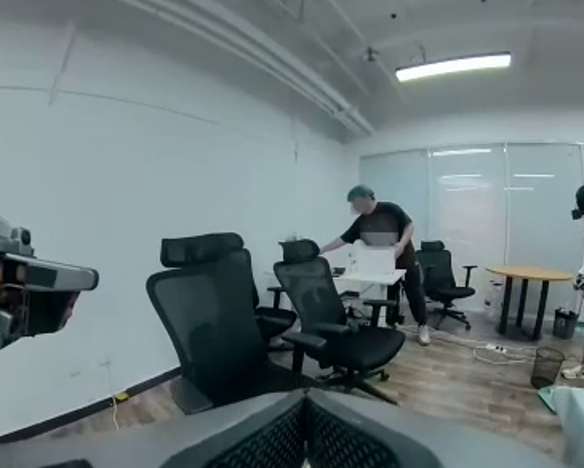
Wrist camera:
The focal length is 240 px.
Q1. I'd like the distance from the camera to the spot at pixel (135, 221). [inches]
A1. 61.5 in

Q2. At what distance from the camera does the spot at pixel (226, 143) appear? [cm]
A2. 219.1 cm

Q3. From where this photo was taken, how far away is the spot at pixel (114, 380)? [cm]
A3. 128.6 cm

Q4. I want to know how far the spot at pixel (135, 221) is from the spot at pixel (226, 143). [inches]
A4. 42.5 in

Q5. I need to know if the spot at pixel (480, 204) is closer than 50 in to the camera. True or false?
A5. false

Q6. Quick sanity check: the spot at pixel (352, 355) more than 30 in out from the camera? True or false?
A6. true

